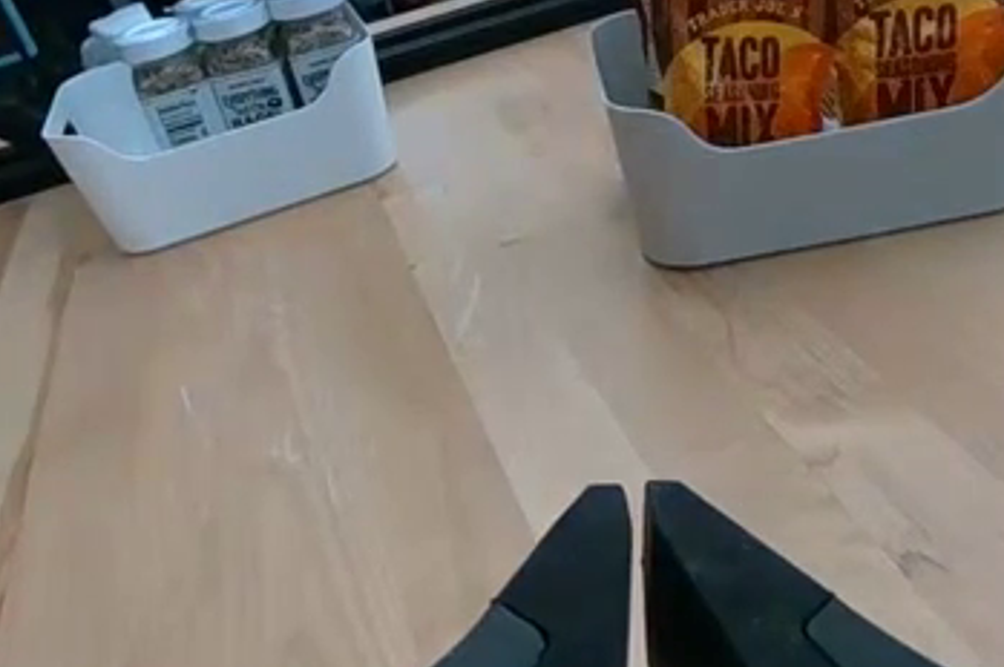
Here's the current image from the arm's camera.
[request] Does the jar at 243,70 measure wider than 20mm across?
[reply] yes
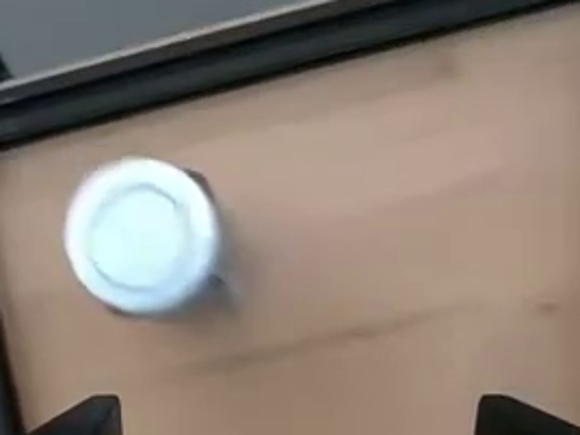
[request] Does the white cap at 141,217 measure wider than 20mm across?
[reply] yes
